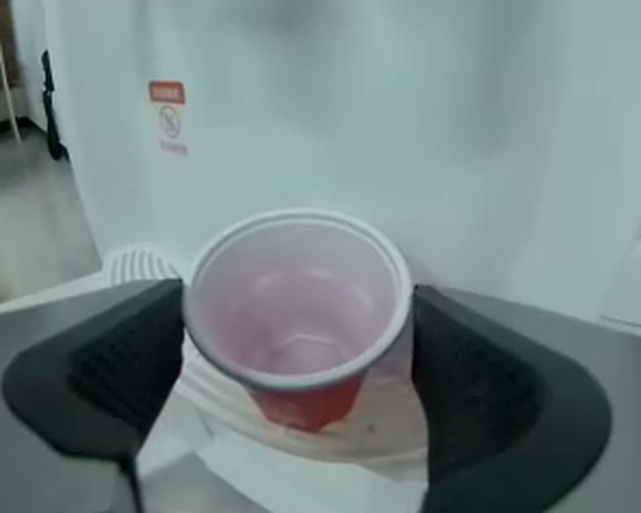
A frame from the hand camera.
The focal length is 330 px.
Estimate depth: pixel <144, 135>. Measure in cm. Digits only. 17.9
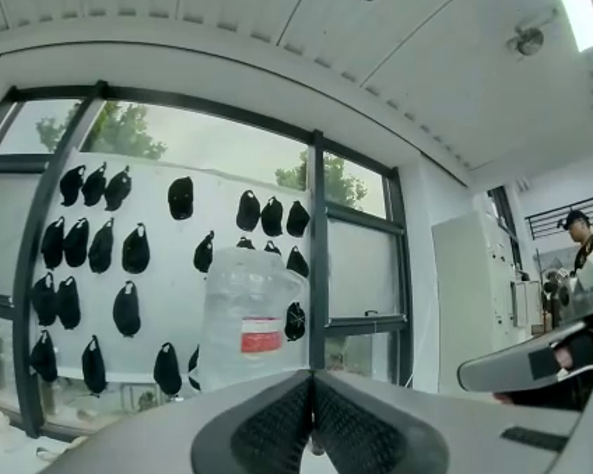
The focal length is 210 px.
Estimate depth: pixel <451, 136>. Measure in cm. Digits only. 186.0
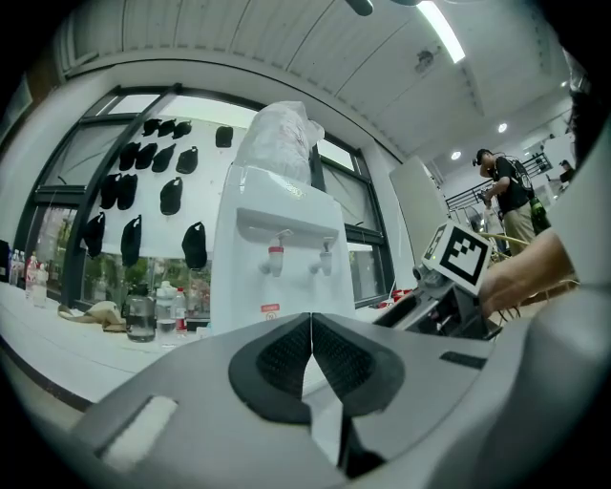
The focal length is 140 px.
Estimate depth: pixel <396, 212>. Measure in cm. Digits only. 146.5
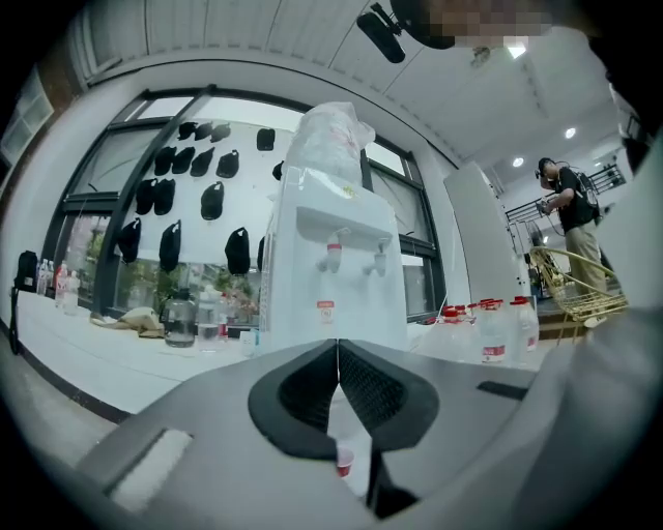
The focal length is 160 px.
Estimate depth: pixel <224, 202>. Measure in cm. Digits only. 79.8
